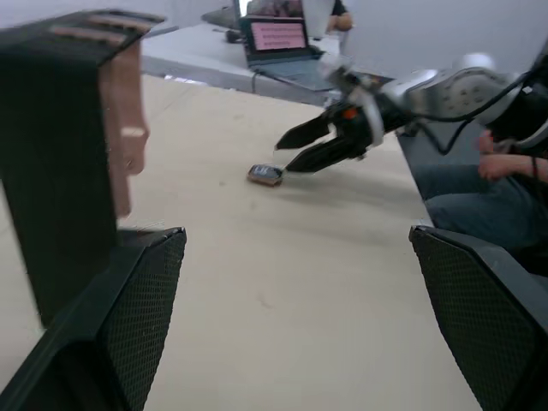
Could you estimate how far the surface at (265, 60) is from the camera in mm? 997
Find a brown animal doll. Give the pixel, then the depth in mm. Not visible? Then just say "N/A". N/A
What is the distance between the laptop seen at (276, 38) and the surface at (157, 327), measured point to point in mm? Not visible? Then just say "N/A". 1098
